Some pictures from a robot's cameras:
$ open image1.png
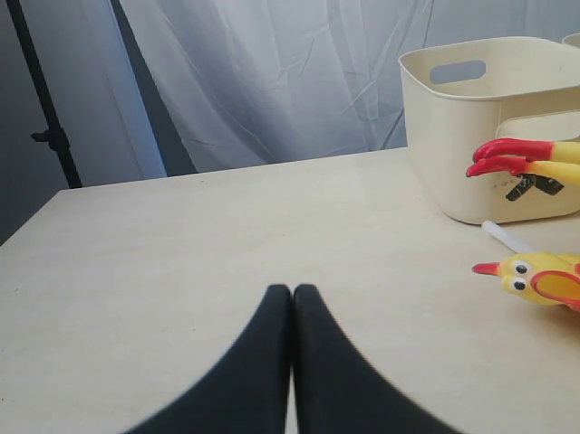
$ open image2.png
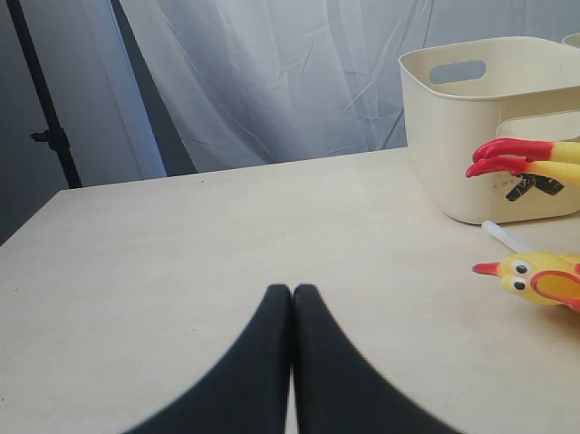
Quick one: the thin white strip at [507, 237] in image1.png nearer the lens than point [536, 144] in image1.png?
nope
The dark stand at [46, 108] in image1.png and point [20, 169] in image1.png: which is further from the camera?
point [20, 169] in image1.png
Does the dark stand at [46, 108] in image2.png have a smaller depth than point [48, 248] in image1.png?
nope
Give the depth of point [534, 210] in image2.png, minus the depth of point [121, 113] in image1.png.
-51.5 centimeters
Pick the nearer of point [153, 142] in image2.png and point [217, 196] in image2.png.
point [217, 196] in image2.png
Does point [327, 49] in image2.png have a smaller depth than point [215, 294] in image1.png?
nope
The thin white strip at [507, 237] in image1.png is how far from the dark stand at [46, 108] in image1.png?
about 73.9 centimeters
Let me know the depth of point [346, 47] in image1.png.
about 76.6 centimeters
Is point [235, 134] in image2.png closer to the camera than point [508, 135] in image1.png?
nope
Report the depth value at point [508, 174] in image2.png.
about 43.1 centimeters
